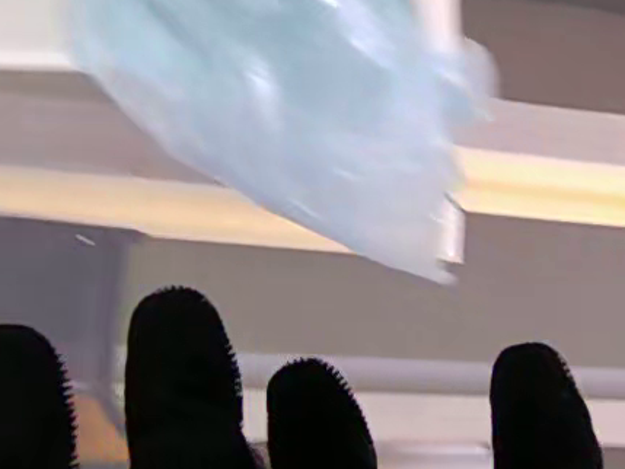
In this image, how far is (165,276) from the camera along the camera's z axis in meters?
0.413

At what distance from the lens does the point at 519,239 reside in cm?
44.0

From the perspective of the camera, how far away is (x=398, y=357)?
1.386ft

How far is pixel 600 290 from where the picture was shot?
44.2 cm

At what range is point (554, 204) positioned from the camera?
446 mm

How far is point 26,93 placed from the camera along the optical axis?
40.6 centimetres

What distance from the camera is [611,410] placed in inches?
17.00

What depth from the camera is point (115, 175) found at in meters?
0.410

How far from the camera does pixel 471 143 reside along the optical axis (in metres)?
0.440
